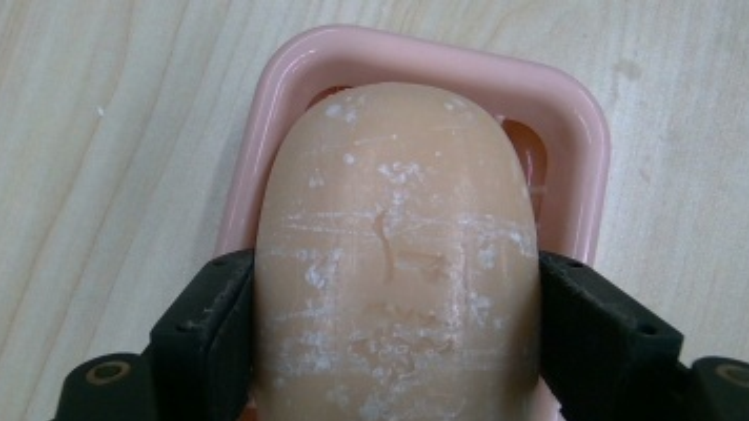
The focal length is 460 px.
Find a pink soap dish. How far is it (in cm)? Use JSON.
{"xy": [337, 57], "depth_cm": 12.1}
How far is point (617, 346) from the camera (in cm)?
6.9
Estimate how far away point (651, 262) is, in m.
0.136
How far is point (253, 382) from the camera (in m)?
0.085
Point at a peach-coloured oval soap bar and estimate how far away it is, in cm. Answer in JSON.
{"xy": [398, 289], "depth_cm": 7.4}
